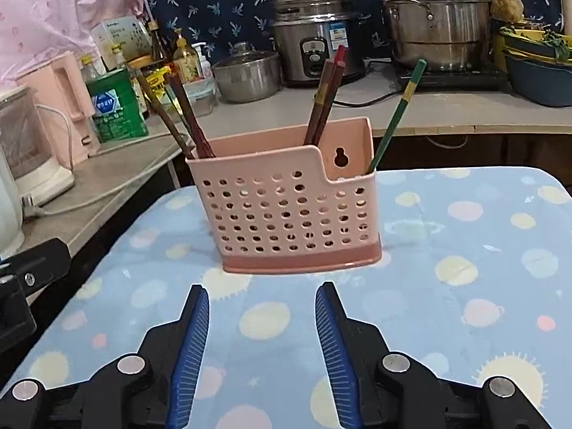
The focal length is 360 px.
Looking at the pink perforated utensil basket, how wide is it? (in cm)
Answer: 17.9
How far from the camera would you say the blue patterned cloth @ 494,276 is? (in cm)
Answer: 31.1
